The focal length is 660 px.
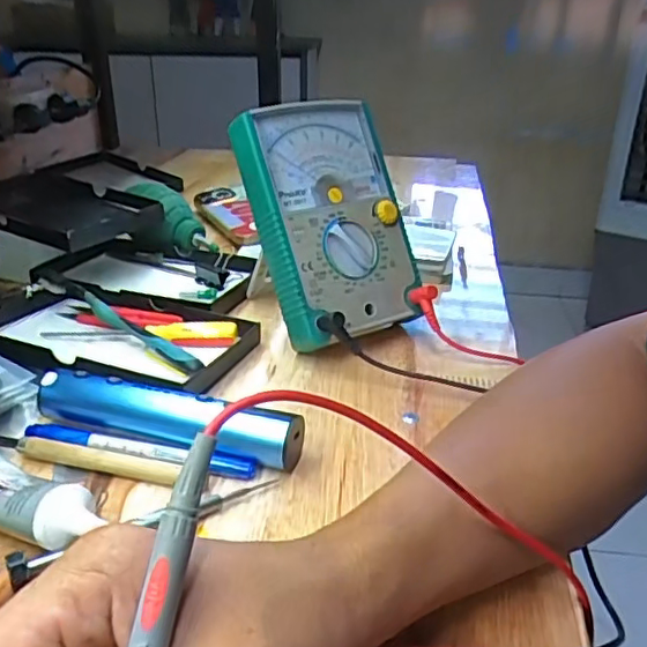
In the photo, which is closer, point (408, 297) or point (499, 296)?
point (408, 297)

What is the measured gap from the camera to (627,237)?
1.687m

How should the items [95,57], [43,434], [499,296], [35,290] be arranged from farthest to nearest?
[499,296], [95,57], [35,290], [43,434]

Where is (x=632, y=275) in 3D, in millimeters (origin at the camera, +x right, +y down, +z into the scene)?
(832, -129, 1781)

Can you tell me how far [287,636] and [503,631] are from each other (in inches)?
4.93

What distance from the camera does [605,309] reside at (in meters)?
1.879

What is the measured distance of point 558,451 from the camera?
0.281 m

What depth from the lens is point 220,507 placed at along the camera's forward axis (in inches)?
12.81

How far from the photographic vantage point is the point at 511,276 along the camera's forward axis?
210.7cm

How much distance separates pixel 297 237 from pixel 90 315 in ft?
0.561

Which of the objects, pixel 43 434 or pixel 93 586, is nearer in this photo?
pixel 93 586

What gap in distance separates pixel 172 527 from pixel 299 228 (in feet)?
0.964

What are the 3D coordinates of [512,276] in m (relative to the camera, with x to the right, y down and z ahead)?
(0.602, -0.149, 2.107)

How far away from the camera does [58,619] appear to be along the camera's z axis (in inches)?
6.68

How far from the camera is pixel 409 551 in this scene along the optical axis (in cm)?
22.8

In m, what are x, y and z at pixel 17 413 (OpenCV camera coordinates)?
(-0.179, 0.053, 0.388)

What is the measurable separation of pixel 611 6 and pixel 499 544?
184.5 cm

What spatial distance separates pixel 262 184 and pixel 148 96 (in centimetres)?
152.1

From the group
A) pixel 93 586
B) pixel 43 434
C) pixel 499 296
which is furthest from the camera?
pixel 499 296

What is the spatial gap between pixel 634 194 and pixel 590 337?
1.651 metres

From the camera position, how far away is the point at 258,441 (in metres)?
0.348

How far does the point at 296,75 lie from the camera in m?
1.818

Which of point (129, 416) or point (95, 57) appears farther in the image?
point (95, 57)
